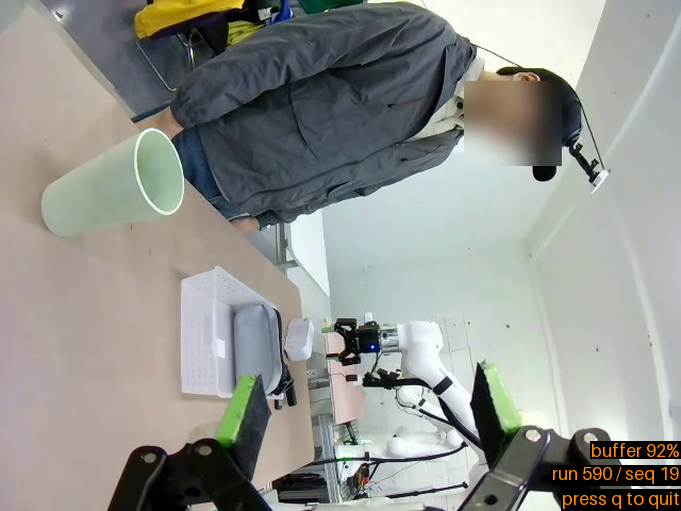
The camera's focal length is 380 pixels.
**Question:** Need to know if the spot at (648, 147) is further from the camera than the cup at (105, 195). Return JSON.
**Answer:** {"result": true}

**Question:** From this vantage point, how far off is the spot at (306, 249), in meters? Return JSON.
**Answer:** {"result_m": 1.68}

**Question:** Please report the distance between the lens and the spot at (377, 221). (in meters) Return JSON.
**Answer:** {"result_m": 3.52}

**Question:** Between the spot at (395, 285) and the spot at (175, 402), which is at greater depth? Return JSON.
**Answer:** {"result": "spot at (395, 285)"}

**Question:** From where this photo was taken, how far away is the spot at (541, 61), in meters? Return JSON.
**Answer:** {"result_m": 2.23}

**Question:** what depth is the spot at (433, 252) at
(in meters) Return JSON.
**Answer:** {"result_m": 3.99}

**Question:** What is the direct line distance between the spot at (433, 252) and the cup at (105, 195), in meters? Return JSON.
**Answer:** {"result_m": 3.86}

